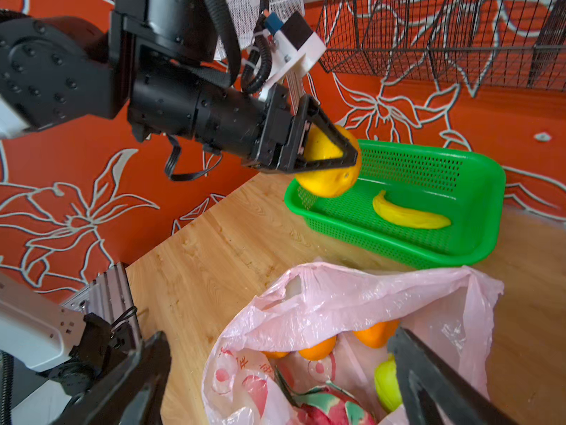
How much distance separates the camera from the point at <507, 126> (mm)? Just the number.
437
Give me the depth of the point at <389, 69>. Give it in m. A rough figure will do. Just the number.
0.53
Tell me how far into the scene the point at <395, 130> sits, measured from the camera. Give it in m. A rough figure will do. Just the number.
0.62
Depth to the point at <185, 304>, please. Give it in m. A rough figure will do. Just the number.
0.53
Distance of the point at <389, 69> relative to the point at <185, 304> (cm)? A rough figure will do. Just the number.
67
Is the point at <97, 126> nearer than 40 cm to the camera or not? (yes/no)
no
